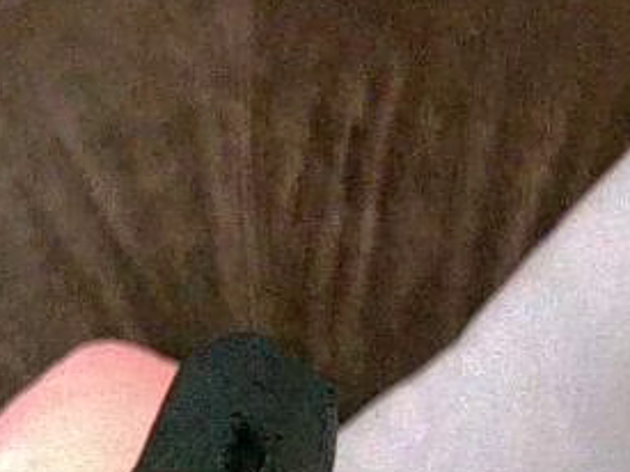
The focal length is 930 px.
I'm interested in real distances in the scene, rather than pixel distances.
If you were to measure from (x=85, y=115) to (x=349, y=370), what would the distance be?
0.744ft

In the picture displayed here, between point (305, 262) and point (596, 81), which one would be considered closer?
point (596, 81)

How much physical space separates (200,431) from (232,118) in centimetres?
54.1

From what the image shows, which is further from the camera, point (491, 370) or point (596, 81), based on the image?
point (596, 81)

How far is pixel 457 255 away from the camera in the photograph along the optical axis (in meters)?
0.56

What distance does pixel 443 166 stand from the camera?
55.7 centimetres

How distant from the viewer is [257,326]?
25.00 inches

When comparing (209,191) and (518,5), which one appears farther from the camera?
(209,191)

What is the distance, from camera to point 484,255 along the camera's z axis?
0.55 m

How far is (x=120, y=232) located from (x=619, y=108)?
31.9 cm

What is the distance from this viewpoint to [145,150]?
609 millimetres

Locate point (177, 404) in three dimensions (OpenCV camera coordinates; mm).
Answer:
(-11, 14, 78)

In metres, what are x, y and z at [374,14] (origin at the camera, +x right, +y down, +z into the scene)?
(0.037, -0.133, 0.578)

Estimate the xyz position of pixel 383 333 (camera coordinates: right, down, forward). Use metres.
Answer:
(0.044, 0.063, 0.592)

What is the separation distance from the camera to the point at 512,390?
322 mm

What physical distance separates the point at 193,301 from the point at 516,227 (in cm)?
22.5

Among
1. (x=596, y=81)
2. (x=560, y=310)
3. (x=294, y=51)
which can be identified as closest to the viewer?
(x=560, y=310)

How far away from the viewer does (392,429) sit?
13.62 inches

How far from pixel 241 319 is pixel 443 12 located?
9.40 inches

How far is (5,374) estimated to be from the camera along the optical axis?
0.62 m

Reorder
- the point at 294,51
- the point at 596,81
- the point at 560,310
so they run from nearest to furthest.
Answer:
the point at 560,310 < the point at 596,81 < the point at 294,51

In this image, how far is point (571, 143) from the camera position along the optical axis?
1.700 feet

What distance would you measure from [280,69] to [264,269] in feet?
0.42
